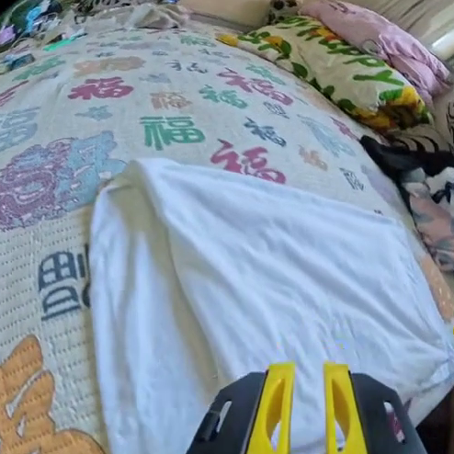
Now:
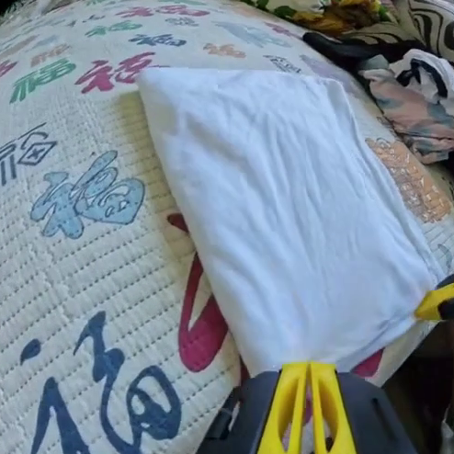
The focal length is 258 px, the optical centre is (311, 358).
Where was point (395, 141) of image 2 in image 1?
[424, 254]
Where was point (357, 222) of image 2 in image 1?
[400, 330]
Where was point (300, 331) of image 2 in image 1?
hidden
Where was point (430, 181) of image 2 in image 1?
[446, 289]
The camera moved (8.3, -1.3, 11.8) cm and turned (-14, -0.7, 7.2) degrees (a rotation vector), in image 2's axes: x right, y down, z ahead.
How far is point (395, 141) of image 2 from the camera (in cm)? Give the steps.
In image 1: (424, 254)
Lens distortion: too large to triangulate
Estimated depth ~ 35.6 cm
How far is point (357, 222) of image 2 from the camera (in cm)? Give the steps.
In image 1: (400, 330)
Lens distortion: too large to triangulate
Estimated depth ~ 24.0 cm
